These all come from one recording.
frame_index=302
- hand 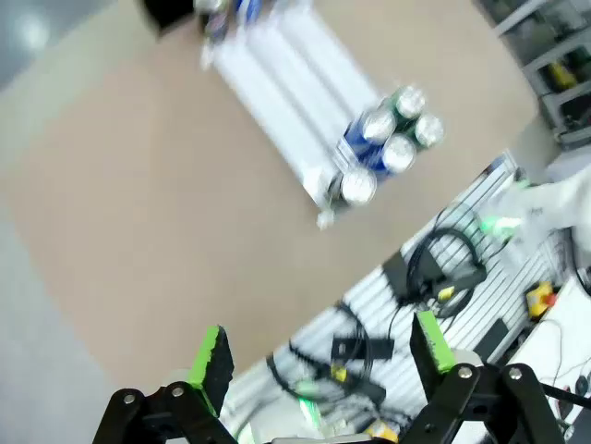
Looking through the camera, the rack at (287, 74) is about 574 mm away.
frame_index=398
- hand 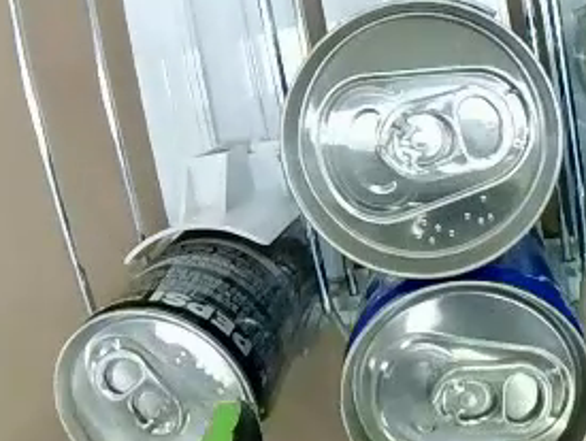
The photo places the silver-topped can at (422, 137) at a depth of 134 mm.
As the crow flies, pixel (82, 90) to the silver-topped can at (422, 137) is 196 mm.
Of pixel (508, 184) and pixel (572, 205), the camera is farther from pixel (572, 205).
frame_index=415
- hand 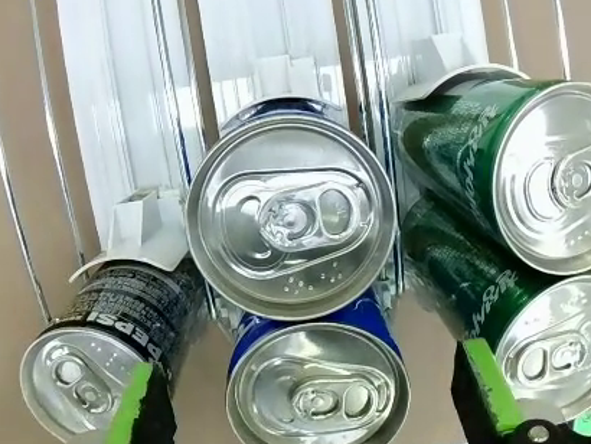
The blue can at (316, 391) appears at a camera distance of 136 mm.
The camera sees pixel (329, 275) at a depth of 127 mm.
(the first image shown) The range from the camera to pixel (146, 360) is 525 mm.
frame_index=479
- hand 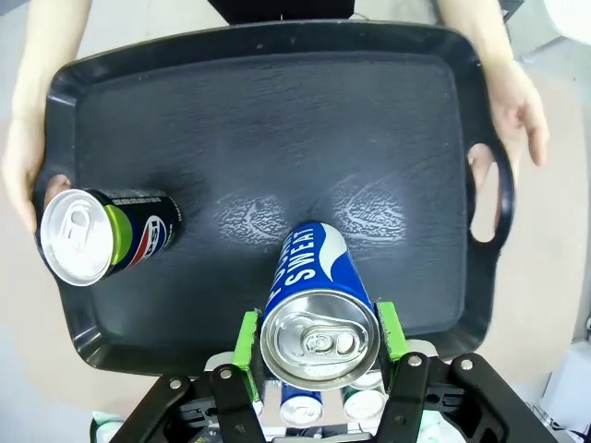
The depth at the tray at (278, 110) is 258 mm.
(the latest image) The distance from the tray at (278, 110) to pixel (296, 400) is 306 mm.
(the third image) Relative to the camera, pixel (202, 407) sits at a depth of 301 mm.
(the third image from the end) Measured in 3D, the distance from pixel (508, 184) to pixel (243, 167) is 144 mm.
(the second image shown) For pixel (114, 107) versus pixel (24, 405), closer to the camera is pixel (114, 107).
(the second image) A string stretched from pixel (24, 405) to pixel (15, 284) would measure 60 mm.
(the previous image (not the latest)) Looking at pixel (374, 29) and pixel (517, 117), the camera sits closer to pixel (517, 117).
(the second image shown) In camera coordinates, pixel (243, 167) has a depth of 266 mm.
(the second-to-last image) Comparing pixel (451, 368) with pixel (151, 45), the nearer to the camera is pixel (151, 45).
